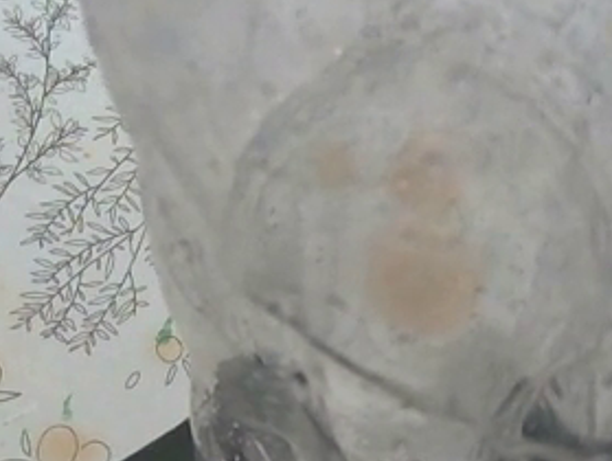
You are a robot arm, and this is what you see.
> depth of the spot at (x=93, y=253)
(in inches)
10.9 inches.
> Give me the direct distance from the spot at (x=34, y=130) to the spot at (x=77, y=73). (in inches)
1.1 inches.
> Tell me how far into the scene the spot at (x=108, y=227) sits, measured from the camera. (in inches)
11.1 inches.
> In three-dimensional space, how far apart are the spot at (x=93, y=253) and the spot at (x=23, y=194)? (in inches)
1.1 inches.
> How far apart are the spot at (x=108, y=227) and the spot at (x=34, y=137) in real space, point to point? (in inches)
1.6 inches.
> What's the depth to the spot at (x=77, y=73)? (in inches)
12.1 inches.
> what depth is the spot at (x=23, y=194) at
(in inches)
11.0 inches.
